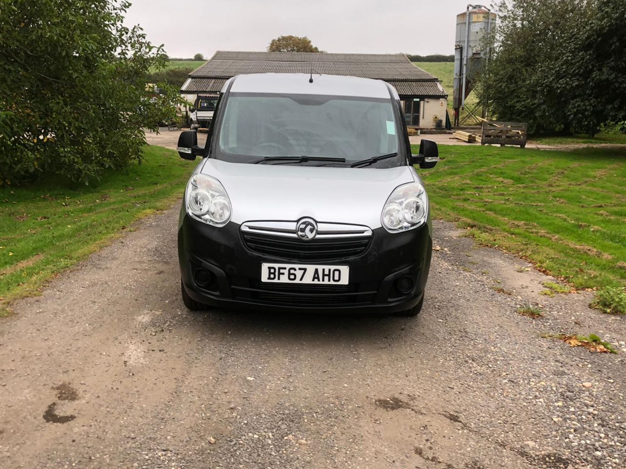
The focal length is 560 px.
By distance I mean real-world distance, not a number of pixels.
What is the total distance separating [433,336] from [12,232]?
7.60 m

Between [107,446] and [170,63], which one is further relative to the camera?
[170,63]

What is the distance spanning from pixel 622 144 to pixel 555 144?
3.73 metres

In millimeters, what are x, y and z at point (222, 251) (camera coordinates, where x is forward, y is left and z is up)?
(4150, 666, -126)

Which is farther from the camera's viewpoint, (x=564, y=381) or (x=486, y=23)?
(x=486, y=23)

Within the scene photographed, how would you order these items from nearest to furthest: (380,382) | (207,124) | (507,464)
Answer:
(507,464) → (380,382) → (207,124)

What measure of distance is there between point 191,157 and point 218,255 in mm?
2084

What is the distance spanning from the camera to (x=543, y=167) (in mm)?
19541

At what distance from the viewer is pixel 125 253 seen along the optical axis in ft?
23.7

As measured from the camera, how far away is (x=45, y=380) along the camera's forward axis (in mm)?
3661

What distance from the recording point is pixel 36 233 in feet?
29.5

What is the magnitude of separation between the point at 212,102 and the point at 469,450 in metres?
40.8

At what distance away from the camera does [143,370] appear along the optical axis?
387 cm

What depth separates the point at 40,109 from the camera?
12.5 m

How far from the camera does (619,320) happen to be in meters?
5.20

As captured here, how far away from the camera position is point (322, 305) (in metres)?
4.21

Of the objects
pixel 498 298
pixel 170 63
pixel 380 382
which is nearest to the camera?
pixel 380 382

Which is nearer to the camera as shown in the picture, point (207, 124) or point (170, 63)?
point (170, 63)

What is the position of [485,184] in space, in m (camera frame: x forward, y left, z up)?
(15.77, -4.84, 1.39)

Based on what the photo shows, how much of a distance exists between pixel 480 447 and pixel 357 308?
1431 mm

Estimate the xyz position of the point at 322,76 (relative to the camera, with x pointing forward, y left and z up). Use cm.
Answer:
(614, -10, 172)

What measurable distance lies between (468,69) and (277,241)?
4691cm

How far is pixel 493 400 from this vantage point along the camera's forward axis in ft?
11.9
